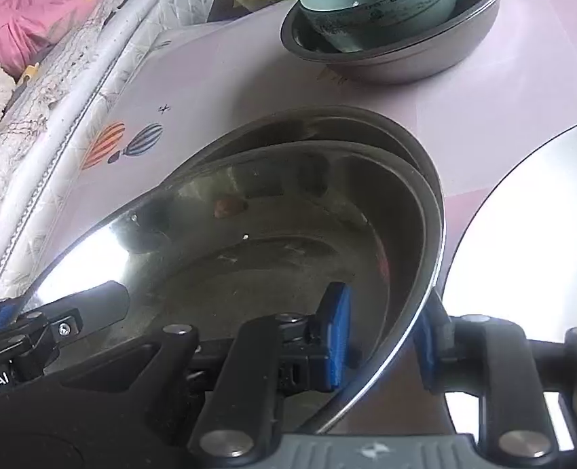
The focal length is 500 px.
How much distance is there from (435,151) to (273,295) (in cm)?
13.2

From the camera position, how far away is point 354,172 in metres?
0.189

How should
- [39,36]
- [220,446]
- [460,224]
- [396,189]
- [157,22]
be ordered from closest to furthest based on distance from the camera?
1. [220,446]
2. [396,189]
3. [460,224]
4. [39,36]
5. [157,22]

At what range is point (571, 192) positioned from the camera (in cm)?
18.3

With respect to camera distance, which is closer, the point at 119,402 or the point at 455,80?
the point at 119,402

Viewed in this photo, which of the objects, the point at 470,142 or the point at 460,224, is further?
the point at 470,142

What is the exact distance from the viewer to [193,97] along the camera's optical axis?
456mm

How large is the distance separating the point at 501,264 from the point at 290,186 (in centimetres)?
9.1

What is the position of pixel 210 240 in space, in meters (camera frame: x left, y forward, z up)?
(0.035, 0.228, -0.003)

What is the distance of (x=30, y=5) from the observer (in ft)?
2.590

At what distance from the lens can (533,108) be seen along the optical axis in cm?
24.9

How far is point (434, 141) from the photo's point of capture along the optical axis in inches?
10.74

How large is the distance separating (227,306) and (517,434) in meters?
0.155

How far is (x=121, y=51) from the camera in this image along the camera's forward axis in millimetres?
747

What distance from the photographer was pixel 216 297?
0.687ft

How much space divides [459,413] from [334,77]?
0.923 feet

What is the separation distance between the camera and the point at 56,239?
42.6 cm

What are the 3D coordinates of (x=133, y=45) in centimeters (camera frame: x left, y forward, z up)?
(26.5, 77.2, 30.1)

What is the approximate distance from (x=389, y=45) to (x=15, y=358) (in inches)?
9.53

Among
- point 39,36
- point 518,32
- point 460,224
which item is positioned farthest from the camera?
point 39,36

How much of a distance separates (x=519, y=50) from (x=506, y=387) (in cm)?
27.6

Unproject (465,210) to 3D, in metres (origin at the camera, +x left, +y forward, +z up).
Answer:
(-0.085, 0.235, 0.011)

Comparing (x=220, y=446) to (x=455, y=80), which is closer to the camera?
(x=220, y=446)
